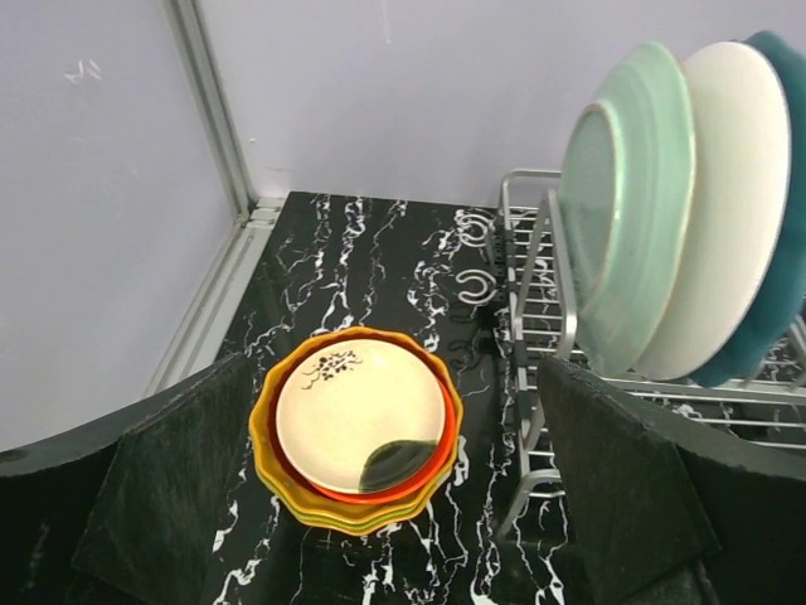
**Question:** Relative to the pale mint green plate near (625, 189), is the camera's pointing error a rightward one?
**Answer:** no

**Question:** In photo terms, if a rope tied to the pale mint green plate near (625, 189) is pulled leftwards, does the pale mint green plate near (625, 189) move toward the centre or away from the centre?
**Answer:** toward the centre

